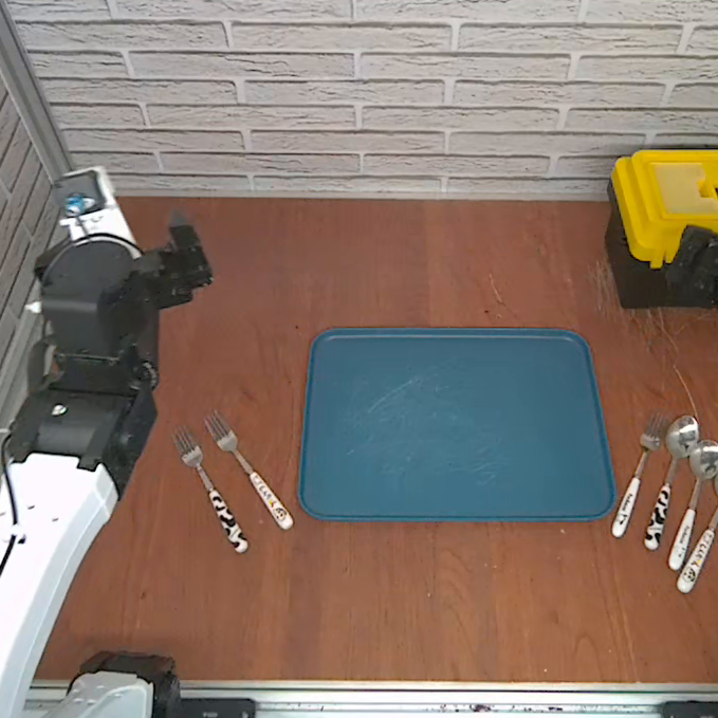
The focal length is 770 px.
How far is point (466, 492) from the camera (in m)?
0.923
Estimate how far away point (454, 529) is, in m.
0.896
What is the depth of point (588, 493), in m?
0.912
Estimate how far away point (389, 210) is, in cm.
121.9
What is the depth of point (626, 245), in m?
1.002
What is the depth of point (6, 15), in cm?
100.4
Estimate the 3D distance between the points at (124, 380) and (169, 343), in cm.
51.1
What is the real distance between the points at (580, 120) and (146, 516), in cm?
81.0
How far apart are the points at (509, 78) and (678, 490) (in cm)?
59.6
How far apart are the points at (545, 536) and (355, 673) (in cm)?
25.9
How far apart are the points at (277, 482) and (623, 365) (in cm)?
48.2
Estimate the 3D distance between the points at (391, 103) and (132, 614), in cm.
74.4
